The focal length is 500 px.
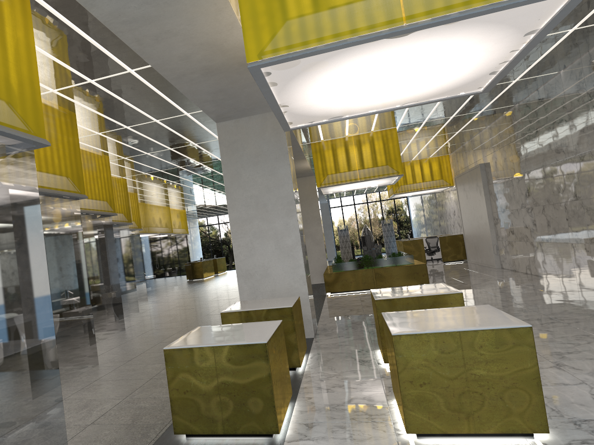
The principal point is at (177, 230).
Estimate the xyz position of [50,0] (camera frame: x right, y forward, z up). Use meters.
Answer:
(-1.69, 6.69, 3.11)

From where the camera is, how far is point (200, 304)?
71.2 feet

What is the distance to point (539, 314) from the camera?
1084cm

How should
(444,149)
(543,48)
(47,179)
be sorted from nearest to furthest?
(47,179), (543,48), (444,149)

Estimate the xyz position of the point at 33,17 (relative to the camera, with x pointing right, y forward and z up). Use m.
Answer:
(-2.04, 7.09, 3.04)

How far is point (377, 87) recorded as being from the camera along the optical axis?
6.56 metres

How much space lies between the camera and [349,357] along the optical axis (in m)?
9.16

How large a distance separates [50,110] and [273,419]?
25.9 ft

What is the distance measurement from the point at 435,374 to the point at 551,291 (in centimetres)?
1137

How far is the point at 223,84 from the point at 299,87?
344 centimetres

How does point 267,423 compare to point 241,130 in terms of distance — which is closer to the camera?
point 267,423

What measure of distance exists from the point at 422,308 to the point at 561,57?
29.1 ft

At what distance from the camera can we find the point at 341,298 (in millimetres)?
17850

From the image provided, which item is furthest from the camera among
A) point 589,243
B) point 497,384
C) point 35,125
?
point 589,243

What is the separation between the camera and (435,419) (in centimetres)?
514

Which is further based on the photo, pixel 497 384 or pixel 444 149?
pixel 444 149

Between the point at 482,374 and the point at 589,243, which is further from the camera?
the point at 589,243

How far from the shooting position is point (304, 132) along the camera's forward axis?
1703cm

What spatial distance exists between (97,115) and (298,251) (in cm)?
581

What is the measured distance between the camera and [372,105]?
7.50 meters

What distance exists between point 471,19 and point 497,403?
378 centimetres

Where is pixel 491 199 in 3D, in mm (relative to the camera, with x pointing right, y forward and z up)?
(13411, 21076, 1321)

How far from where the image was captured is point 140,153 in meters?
17.0
